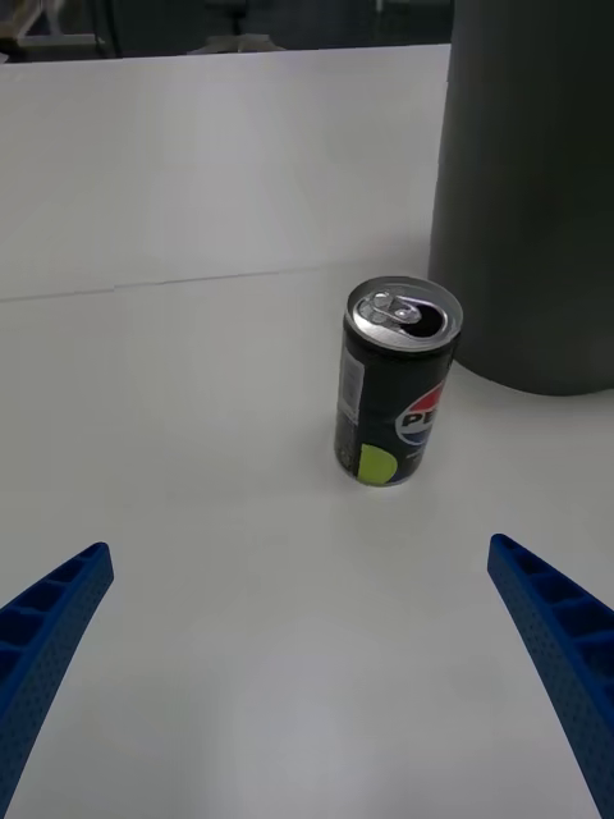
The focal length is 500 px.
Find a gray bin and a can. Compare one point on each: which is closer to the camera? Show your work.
Gray bin: at (532, 191), depth ≈ 24.7 cm
Can: at (395, 381), depth ≈ 22.2 cm
Comparison: 22.2 < 24.7
Closer: can
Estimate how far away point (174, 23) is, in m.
3.41
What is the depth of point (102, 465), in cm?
29.1
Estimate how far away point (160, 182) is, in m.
0.51
